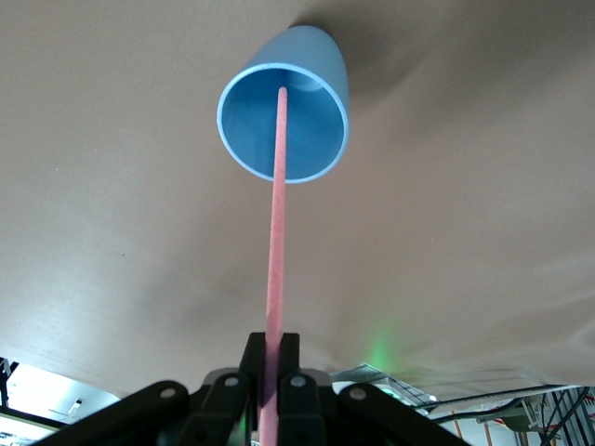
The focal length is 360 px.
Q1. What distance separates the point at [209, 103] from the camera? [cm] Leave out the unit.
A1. 32.1

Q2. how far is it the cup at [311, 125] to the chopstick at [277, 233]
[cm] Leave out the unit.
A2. 11.1

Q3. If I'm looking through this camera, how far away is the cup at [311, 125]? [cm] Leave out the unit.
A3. 25.9

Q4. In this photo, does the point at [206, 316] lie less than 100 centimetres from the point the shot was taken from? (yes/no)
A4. Yes

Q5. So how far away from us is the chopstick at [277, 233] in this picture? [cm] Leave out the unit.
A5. 18.0

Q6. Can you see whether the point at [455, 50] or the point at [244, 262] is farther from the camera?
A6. point at [244, 262]

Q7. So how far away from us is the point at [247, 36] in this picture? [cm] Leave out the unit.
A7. 27.4

